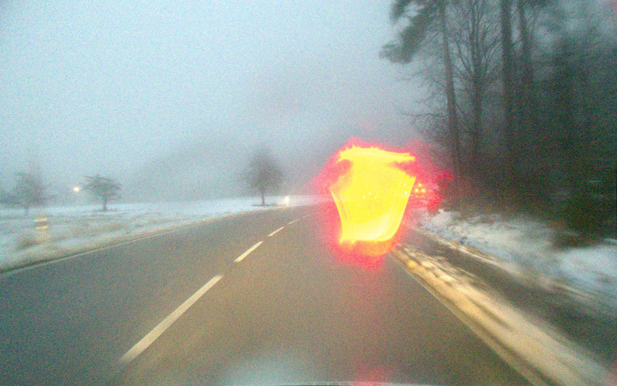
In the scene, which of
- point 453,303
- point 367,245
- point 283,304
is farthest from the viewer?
point 367,245

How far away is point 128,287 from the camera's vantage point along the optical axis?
7784mm

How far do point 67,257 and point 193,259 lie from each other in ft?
8.18

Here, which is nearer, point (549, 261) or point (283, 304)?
point (283, 304)

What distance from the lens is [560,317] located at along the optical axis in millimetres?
6072

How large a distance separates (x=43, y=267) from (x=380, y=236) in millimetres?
11547

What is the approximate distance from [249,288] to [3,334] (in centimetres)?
360

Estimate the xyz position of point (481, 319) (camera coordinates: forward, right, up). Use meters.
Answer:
(6.46, 2.10, -1.53)

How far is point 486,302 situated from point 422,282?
6.51 ft

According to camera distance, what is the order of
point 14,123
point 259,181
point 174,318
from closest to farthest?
1. point 174,318
2. point 14,123
3. point 259,181

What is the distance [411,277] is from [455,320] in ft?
9.64

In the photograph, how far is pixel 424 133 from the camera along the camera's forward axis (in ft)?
136

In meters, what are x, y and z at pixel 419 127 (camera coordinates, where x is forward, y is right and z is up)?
(40.93, 8.39, 4.66)

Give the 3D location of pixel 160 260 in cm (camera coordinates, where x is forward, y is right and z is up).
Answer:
(1051, -310, -136)

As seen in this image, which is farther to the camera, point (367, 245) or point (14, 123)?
point (367, 245)

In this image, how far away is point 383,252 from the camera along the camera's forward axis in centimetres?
1320

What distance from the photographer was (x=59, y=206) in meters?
11.6

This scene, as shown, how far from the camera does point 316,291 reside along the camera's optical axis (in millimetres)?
7868

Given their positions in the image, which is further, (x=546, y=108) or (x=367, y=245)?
(x=546, y=108)

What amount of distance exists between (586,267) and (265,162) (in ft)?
164

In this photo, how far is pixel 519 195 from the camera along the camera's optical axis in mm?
22339

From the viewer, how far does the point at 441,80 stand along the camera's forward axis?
85.9ft

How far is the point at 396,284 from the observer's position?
8731 millimetres
